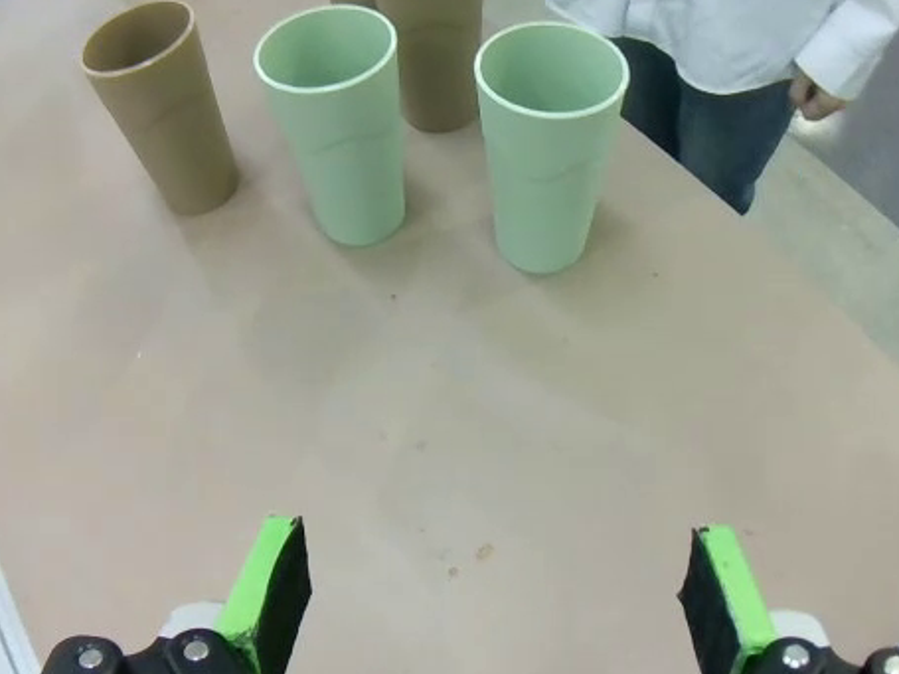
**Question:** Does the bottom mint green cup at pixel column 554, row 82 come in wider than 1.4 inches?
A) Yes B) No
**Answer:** A

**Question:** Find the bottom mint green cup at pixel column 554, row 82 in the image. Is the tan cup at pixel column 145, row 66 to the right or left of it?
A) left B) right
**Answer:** A

